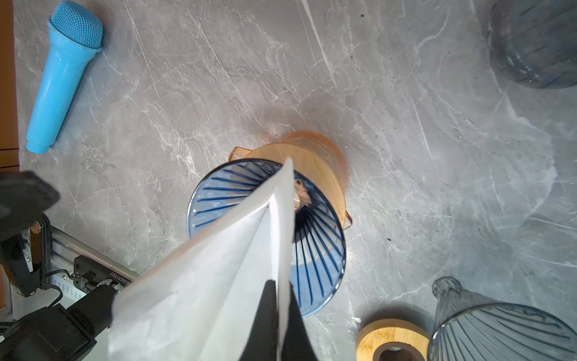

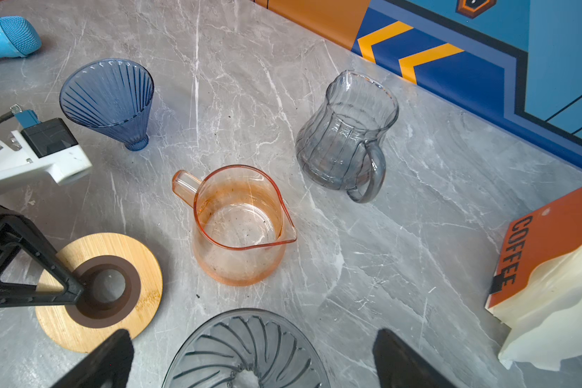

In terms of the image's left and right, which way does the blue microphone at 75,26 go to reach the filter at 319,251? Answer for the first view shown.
right
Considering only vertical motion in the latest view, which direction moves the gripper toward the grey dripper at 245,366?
down
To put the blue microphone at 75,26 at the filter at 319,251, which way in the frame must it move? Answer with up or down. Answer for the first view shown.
down
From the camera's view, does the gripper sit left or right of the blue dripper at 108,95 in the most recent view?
right
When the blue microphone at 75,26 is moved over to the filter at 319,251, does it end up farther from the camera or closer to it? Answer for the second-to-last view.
closer
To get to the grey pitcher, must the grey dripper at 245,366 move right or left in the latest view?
right
